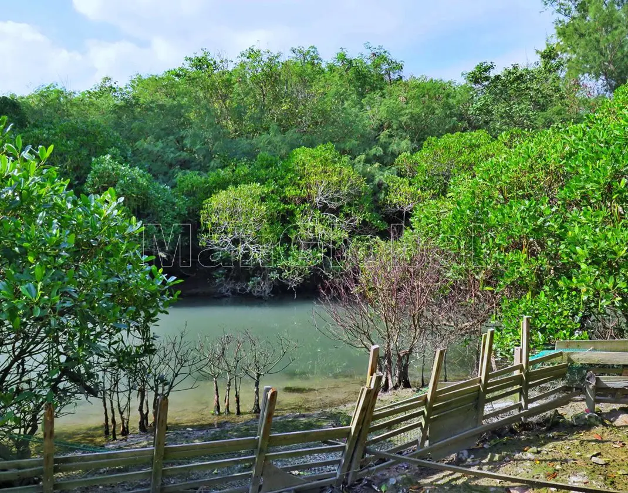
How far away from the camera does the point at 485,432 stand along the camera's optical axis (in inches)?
189

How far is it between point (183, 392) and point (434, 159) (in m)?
12.0

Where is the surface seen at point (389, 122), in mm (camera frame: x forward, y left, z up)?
(22422, -3200, 5242)

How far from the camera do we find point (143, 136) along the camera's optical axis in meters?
20.8

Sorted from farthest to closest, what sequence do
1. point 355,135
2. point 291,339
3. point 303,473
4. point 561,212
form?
point 355,135 → point 291,339 → point 561,212 → point 303,473

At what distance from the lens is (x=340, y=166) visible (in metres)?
17.7

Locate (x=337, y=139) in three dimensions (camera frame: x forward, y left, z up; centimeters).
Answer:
(2173, -95, 438)

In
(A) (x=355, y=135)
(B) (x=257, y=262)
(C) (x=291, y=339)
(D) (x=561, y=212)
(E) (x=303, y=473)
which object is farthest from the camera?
(A) (x=355, y=135)

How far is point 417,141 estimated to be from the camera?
22422 mm

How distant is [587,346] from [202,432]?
4.78 metres

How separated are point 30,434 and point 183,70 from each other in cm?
2390

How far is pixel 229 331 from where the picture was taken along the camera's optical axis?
41.7 ft

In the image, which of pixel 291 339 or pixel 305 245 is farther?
pixel 305 245

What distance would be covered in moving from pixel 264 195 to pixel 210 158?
445cm

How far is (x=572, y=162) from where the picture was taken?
6250 mm

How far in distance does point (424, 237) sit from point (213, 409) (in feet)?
14.6

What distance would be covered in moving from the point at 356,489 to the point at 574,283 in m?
3.02

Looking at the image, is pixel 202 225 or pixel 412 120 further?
pixel 412 120

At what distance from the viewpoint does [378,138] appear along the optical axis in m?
21.9

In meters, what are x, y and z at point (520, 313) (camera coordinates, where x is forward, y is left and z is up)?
(6.02, -2.35, -0.76)

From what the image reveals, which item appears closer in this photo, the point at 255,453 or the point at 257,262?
the point at 255,453

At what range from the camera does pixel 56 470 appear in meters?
3.14

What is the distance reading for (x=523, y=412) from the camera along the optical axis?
486cm
